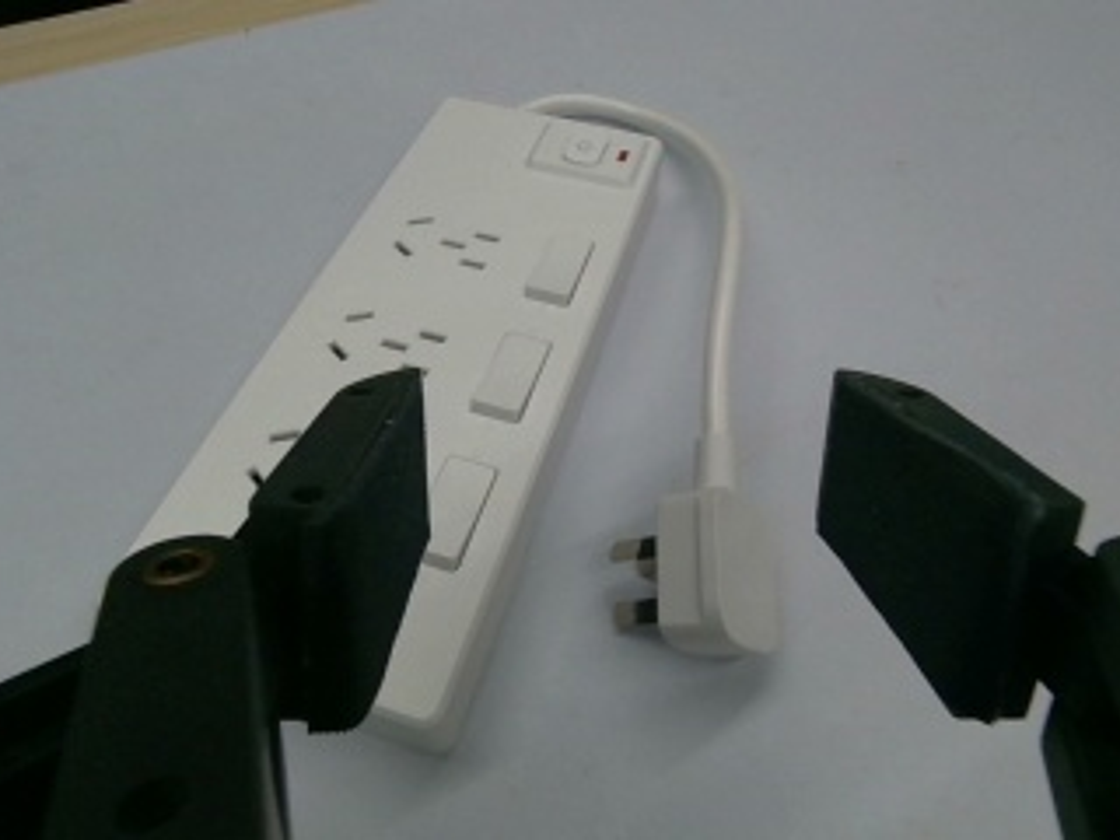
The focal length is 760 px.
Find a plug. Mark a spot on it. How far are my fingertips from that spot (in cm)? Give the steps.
Where the fingertips would meet: pixel (642, 433), depth ≈ 11.2 cm
Plug: pixel (705, 558), depth ≈ 16.8 cm
Ahead = object depth - fingertip depth = 16.8 - 11.2 = 5.6 cm
Right of the fingertips ≈ 1.9 cm
Down from the fingertips ≈ 2.8 cm
Distance = √(ahead² + right² + down²) = √(5.6² + 1.9² + 2.8²) = 6.5 cm
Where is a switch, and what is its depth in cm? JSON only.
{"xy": [498, 400], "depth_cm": 20.3}
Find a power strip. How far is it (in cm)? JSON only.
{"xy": [463, 292], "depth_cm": 22.9}
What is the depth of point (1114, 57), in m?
0.353
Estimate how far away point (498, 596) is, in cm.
18.3
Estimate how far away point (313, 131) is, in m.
0.313
